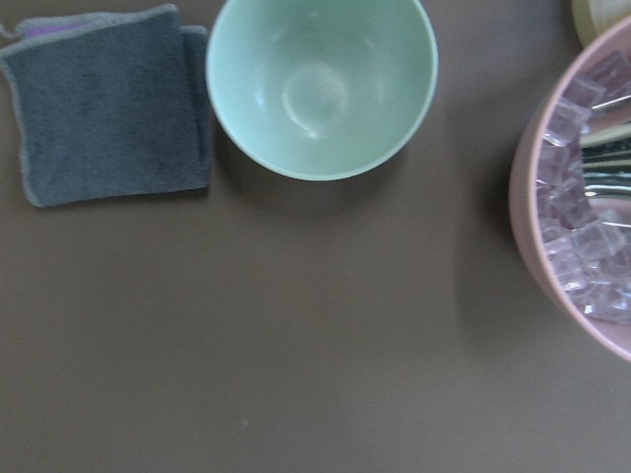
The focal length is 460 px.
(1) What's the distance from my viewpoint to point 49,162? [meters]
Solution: 0.32m or so.
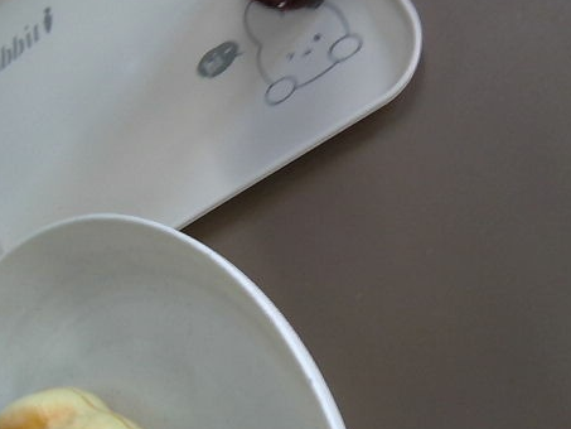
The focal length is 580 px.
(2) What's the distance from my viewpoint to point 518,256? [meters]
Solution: 0.26m or so.
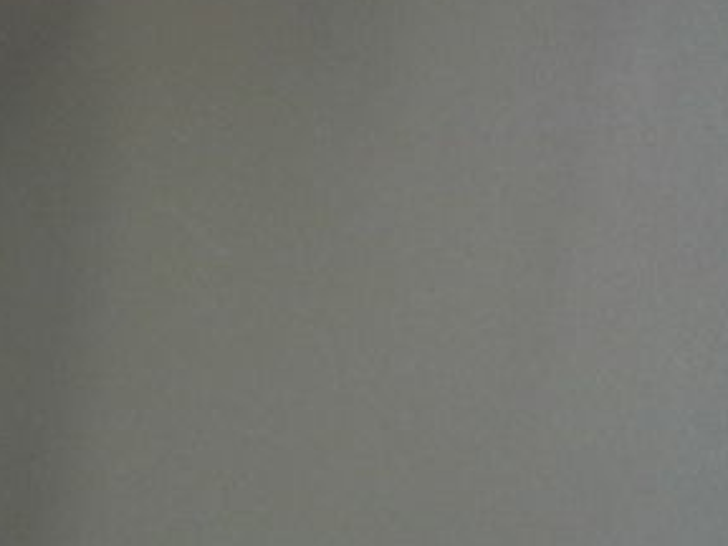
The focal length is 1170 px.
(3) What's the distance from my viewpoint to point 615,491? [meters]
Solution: 0.34m or so.
